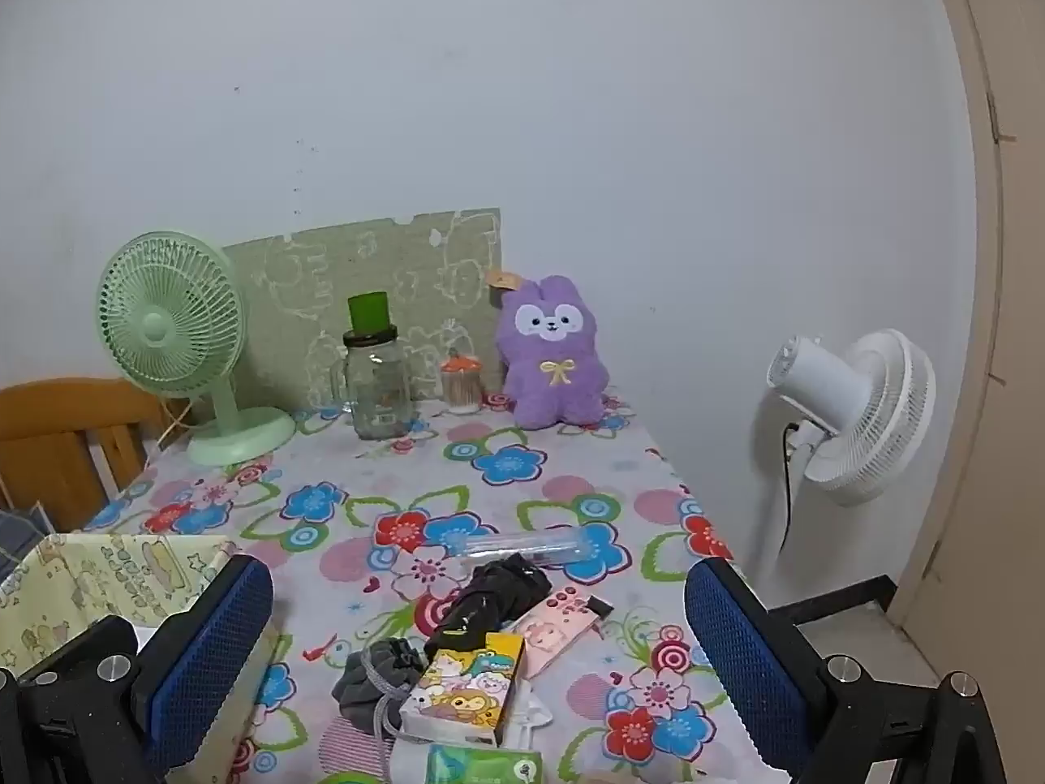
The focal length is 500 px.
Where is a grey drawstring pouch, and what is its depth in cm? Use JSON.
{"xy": [370, 676], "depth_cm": 25.3}
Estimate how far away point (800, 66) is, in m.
0.568
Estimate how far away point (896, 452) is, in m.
0.503
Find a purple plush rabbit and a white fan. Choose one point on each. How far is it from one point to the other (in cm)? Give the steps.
Purple plush rabbit: pixel (555, 357), depth ≈ 63.8 cm
White fan: pixel (856, 415), depth ≈ 59.0 cm
Difference in the image plane ≈ 47.1 cm
Depth difference = 63.8 − 59.0 = 4.8 cm
Straight-line distance = √(difference in the image plane² + depth difference²) = √(47.1² + 4.8²) = 47.3 cm
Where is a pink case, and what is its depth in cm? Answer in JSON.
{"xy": [558, 625], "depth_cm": 32.1}
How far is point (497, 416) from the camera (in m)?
0.697
